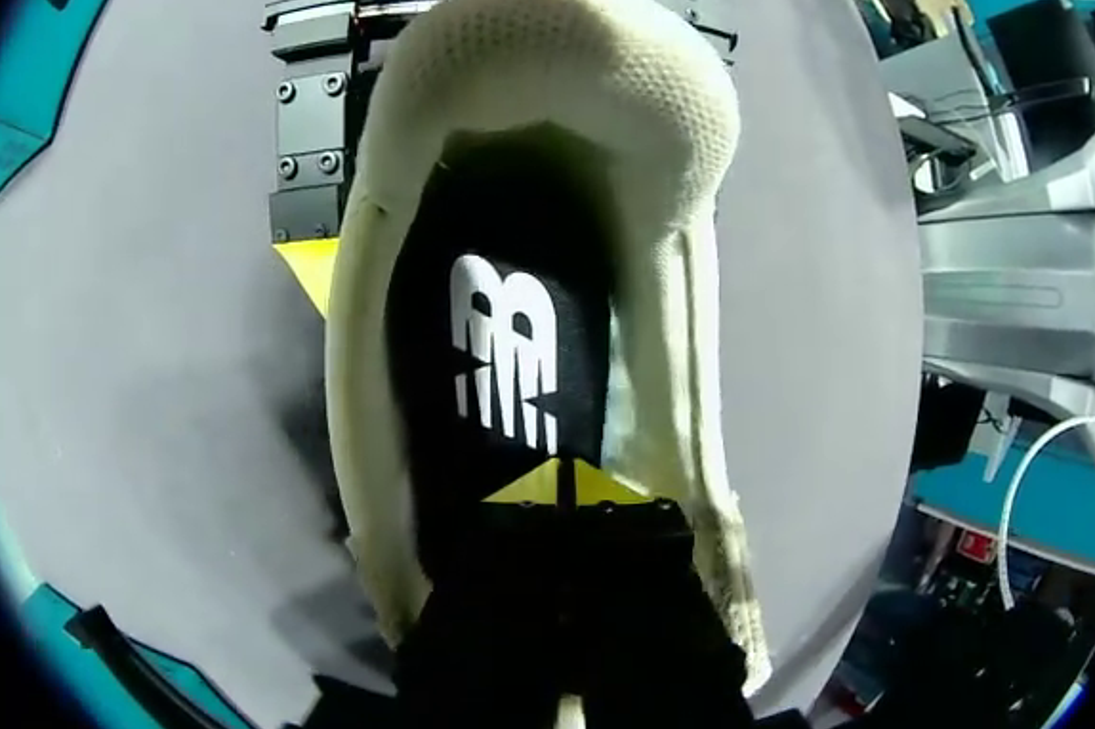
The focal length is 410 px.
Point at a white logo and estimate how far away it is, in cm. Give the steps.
Location: (521, 359)
Edge pixels: (464, 351), (556, 351)
Size in the image = 556 - 464 = 92 px
Real size ≈ 2.5 cm
Distance = focal length * real size / size in the image = 410 * 2.5 / 92 = 11.1 cm
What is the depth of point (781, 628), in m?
0.224
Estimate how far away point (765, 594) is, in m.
0.210
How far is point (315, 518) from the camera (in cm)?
12.6
